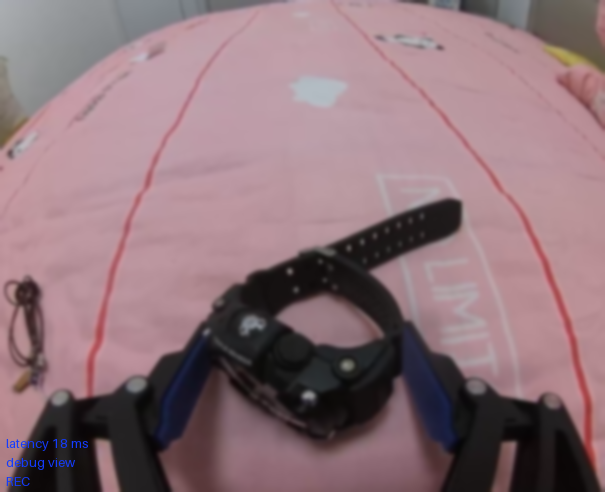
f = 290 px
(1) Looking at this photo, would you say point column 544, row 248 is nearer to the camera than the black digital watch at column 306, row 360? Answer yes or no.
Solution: no
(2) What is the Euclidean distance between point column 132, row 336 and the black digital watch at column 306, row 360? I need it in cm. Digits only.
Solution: 10.0
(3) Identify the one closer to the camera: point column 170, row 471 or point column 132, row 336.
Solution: point column 170, row 471
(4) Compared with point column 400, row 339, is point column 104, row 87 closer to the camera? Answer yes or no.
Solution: no
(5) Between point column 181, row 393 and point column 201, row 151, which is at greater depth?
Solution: point column 201, row 151
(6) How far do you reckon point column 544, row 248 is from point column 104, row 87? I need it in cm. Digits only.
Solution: 67.5
